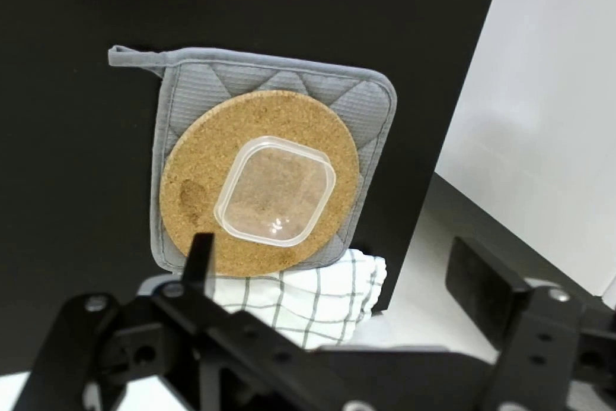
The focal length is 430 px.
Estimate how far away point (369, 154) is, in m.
0.404
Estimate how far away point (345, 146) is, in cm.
38.2
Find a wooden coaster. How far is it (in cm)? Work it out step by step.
Location: (277, 113)
Endpoints: (166, 229), (351, 137)
Apparent size = sqrt((351 - 166)**2 + (229 - 137)**2) = 207 px
Real size ~ 17.9 cm
Distance from the camera = focal length * real size / apparent size = 430 * 17.9 / 207 = 37.2 cm
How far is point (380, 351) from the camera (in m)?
0.095
